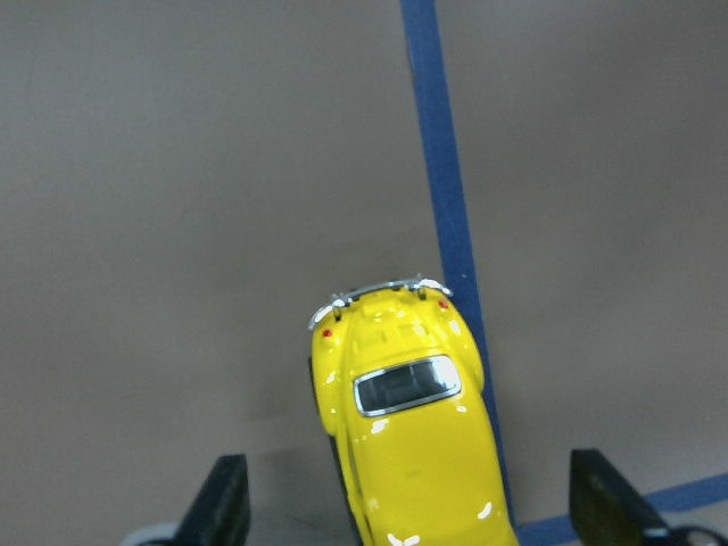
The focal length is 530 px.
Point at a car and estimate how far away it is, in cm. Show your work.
Location: (398, 380)
Edge pixels: (330, 437), (484, 407)
Size in the image = sqrt((484 - 330)^2 + (437 - 407)^2) = 157 px
Physical size: about 4.2 cm
Distance from the camera = focal length * physical size / size in the image = 530 * 4.2 / 157 = 14.2 cm
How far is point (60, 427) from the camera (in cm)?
15.4
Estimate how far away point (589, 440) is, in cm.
17.4
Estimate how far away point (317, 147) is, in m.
0.154
